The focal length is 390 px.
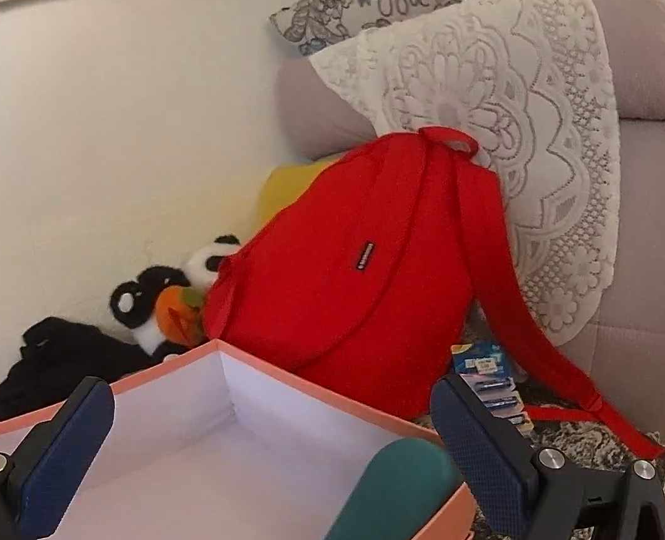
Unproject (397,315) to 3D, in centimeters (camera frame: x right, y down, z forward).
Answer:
(7.7, 5.3, 44.2)

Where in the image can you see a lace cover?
(501,109)

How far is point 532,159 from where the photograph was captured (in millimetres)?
452

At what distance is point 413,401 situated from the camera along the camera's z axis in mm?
437

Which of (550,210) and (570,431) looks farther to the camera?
(550,210)

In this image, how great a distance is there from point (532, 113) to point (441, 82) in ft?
0.488

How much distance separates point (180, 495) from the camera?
1.101ft

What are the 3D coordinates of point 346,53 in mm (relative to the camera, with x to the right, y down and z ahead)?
(39, -398, 626)

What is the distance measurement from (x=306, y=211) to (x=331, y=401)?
283 millimetres

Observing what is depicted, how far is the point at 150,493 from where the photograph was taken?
0.333 meters

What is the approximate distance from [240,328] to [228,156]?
1.597 feet

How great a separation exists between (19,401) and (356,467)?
1.926ft

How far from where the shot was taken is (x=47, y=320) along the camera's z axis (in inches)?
22.85

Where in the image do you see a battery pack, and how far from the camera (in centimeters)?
(488, 378), 44.5 centimeters

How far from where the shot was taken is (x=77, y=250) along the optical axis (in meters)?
0.613

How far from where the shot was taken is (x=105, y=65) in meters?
0.599

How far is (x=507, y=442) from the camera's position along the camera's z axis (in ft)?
0.250

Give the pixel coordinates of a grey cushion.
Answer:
(657, 246)

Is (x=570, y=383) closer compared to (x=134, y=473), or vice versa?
(x=134, y=473)
